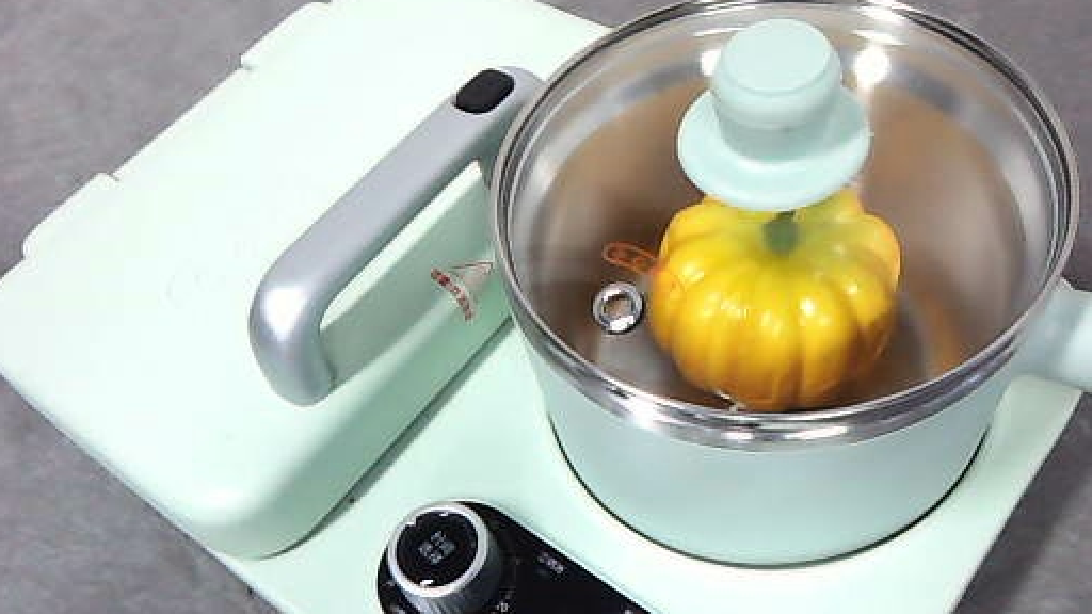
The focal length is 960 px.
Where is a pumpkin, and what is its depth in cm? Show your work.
Pixel: (768, 305)
Edges: (648, 308), (895, 296)
Span in the image = sqrt((895 - 648)**2 + (308 - 296)**2) = 247 px
Actual span ~ 7.8 cm
Distance from the camera = focal length * actual span / span in the image = 960 * 7.8 / 247 = 30.3 cm
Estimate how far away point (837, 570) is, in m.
0.300
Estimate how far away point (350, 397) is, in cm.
32.0
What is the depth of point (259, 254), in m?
0.354
